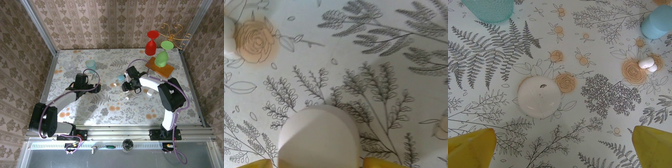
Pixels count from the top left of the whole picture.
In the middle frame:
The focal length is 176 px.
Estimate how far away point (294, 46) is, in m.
0.104
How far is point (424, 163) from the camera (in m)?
0.096
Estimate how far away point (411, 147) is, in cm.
9.6
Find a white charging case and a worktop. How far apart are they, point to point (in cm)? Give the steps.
White charging case: pixel (318, 141), depth ≈ 8.4 cm
Worktop: pixel (395, 60), depth ≈ 9.2 cm
Offset in the image plane ≈ 5.8 cm
Depth offset = 9.2 - 8.4 = 0.8 cm
Total distance = √(offset in the image plane² + depth offset²) = √(5.8² + 0.8²) = 5.9 cm
